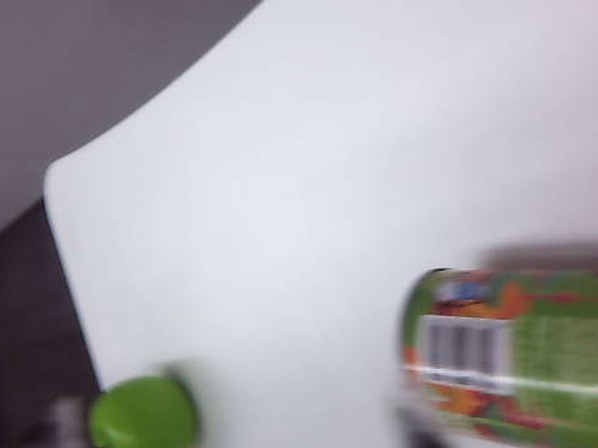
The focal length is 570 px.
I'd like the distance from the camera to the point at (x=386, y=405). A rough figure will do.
33 centimeters
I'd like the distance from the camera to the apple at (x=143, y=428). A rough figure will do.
43 centimeters
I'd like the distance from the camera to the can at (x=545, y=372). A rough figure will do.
19 centimeters
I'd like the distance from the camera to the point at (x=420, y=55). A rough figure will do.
27 centimeters
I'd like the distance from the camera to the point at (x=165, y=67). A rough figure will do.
123 centimeters
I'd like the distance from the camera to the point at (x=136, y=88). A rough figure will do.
130 centimeters
